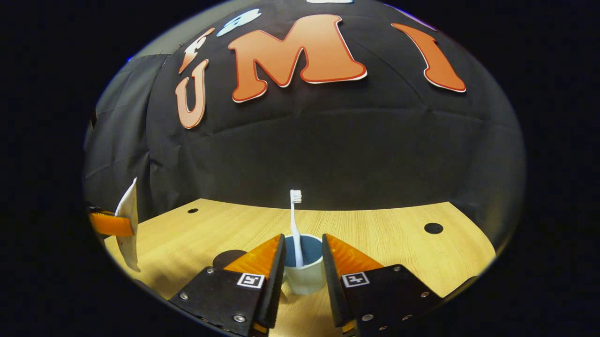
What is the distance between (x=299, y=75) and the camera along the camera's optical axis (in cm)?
28.0

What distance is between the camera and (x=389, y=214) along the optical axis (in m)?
0.328

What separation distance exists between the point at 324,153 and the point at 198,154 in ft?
1.639

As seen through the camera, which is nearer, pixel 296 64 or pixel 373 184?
pixel 296 64

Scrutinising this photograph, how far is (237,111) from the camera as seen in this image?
37.4 cm

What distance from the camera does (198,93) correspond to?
1.261 ft

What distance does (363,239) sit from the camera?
10.26 inches

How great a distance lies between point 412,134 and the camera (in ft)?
0.857

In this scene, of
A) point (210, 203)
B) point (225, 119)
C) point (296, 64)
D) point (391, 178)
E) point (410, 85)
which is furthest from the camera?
point (210, 203)

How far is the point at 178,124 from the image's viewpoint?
497mm

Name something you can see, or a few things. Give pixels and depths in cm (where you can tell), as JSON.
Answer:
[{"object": "cup", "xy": [304, 271]}, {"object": "toothbrush", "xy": [295, 224]}, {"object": "dark round coaster", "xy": [228, 258], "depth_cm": 23.8}]

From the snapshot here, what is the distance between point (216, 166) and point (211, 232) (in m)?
0.279

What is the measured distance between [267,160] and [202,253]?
33.3 centimetres

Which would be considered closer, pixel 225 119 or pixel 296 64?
pixel 296 64

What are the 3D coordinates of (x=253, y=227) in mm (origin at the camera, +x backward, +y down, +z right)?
(-374, 170, -129)

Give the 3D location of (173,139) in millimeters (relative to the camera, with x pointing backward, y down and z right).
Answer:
(-546, -194, -650)

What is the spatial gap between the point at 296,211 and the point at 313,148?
0.226 m

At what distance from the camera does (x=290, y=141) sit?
0.368 metres
